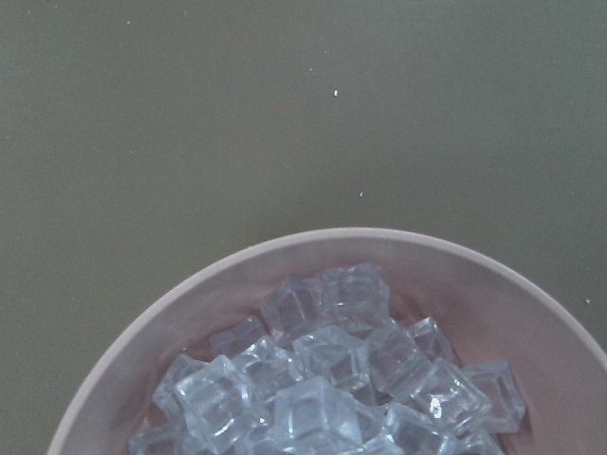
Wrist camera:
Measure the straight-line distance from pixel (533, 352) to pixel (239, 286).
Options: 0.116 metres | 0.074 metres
0.116 metres

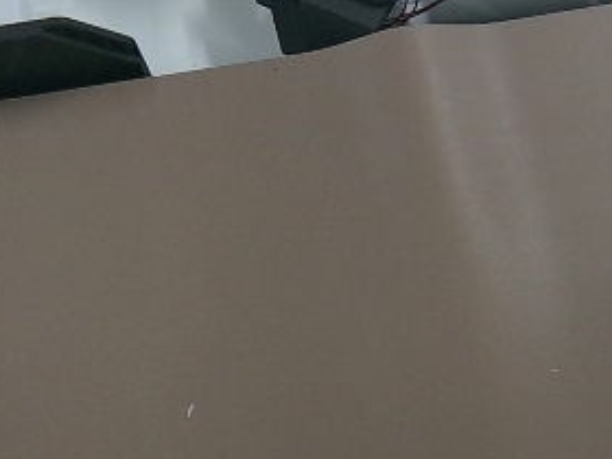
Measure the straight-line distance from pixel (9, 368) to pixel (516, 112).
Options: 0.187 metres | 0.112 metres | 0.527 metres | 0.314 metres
0.314 metres

